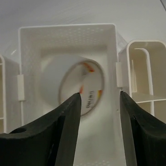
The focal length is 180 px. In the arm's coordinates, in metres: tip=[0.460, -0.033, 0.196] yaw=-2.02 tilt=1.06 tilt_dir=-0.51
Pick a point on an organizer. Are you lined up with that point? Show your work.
Organizer: at (67, 30)
Where the gripper would land, going straight down: (94, 101)
Error right in the picture: about -0.037 m
Error up in the picture: about 0.091 m
Picture right, in the arm's axes = (cos(yaw), sin(yaw)) = (cos(-2.02), sin(-2.02)) = (-0.434, -0.901)
Picture up, in the arm's axes = (-sin(yaw), cos(yaw)) = (0.901, -0.434)
Move = error right * picture right + error up * picture up = -0.037 * (-0.434, -0.901) + 0.091 * (0.901, -0.434) = (0.098, -0.006) m
New position = tip + move = (0.460, -0.033) + (0.098, -0.006) = (0.558, -0.039) m
Length of the move = sqrt(0.098^2 + (-0.006)^2) = 0.098 m
Lined up (within 0.02 m)? 0.098 >= 0.02, so no
